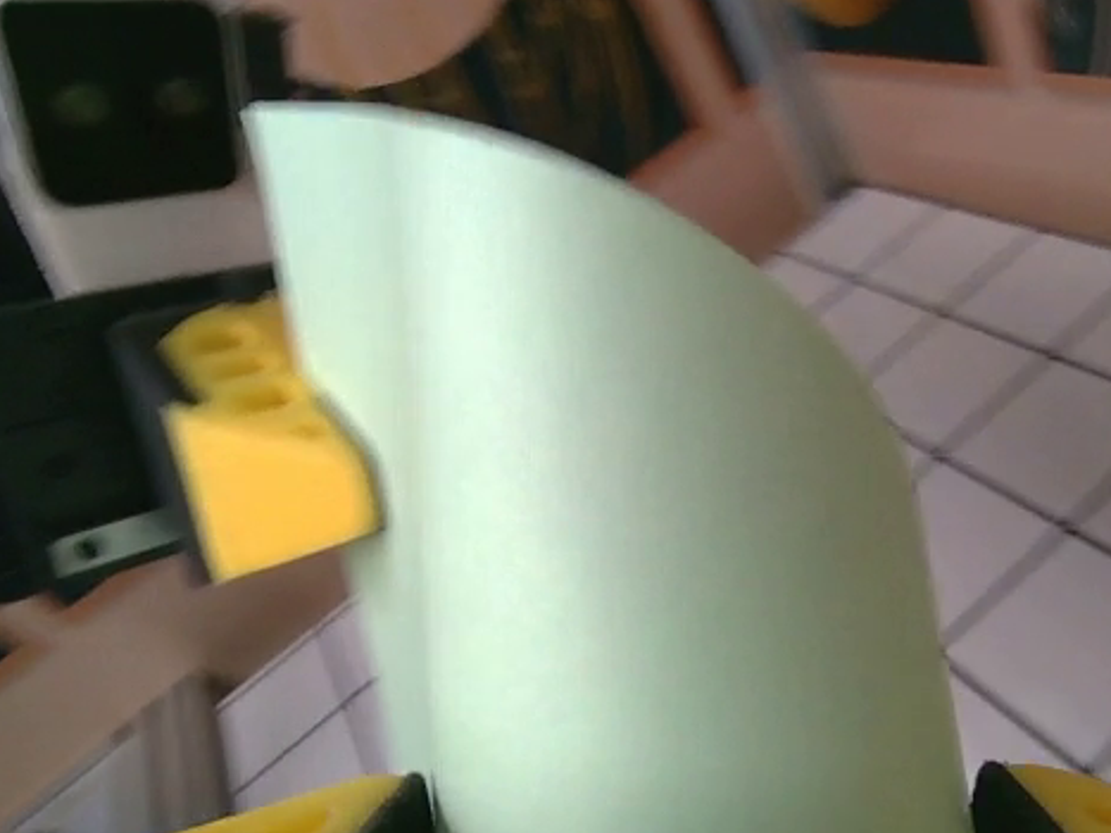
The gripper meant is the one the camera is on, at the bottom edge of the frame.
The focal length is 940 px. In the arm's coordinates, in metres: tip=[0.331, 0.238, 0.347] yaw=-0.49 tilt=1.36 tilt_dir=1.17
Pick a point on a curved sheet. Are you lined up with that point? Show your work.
Curved sheet: at (636, 608)
Going straight down, the gripper lands at: (702, 821)
Offset right in the image ≈ 0.008 m (measured parallel to the ground, though from here the point appears left of the landing spot)
Offset up in the image ≈ 0.000 m
Image right, in the arm's axes = (cos(yaw), sin(yaw)) = (cos(-0.49), sin(-0.49)) = (0.882, -0.471)
Image up, in the arm's axes = (-sin(yaw), cos(yaw)) = (0.471, 0.882)
Move = offset right * image right + offset up * image up = 0.008 * (0.882, -0.471) + 0.000 * (0.471, 0.882) = (0.007, -0.004) m
Target = tip + move = (0.331, 0.238) + (0.007, -0.004) = (0.338, 0.234) m
Length of the move = sqrt(0.007^2 + (-0.004)^2) = 0.008 m
Lined up (within 0.02 m)? 0.008 < 0.02, so yes
